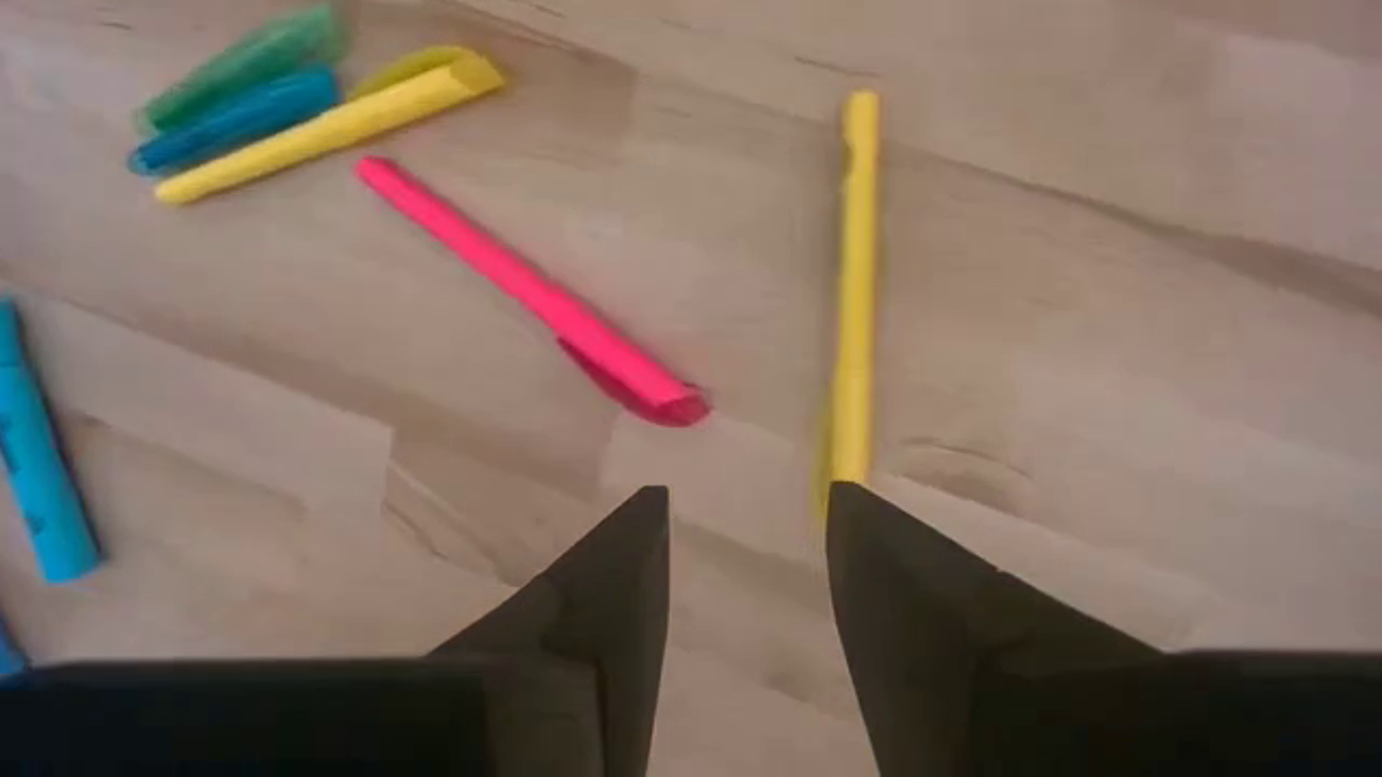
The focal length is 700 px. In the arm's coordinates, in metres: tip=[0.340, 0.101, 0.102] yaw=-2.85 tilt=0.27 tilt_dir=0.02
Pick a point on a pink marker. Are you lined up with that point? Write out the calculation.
Pink marker: at (532, 292)
Where the gripper would land: (814, 353)
Error right in the picture ≈ -0.088 m
Error up in the picture ≈ 0.016 m
Picture right, in the arm's axes = (cos(yaw), sin(yaw)) = (cos(-2.85), sin(-2.85)) = (-0.958, -0.287)
Picture up, in the arm's axes = (-sin(yaw), cos(yaw)) = (0.287, -0.958)
Move = error right · picture right + error up · picture up = -0.088 · (-0.958, -0.287) + 0.016 · (0.287, -0.958) = (0.089, 0.010) m
Target = tip + move = (0.340, 0.101) + (0.089, 0.010) = (0.429, 0.111) m
Length of the move = √(0.089² + 0.010²) = 0.090 m
Lined up (within 0.02 m)? 0.090 ≥ 0.02, so no
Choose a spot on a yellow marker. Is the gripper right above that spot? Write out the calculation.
Yellow marker: at (856, 281)
Where the gripper would land: (814, 353)
Error right in the picture ≈ 0.011 m
Error up in the picture ≈ 0.023 m
Picture right, in the arm's axes = (cos(yaw), sin(yaw)) = (cos(-2.85), sin(-2.85)) = (-0.958, -0.287)
Picture up, in the arm's axes = (-sin(yaw), cos(yaw)) = (0.287, -0.958)
Move = error right · picture right + error up · picture up = 0.011 · (-0.958, -0.287) + 0.023 · (0.287, -0.958) = (-0.004, -0.025) m
Target = tip + move = (0.340, 0.101) + (-0.004, -0.025) = (0.336, 0.076) m
Length of the move = √((-0.004)² + (-0.025)²) = 0.025 m
Lined up (within 0.02 m)? 0.025 ≥ 0.02, so no
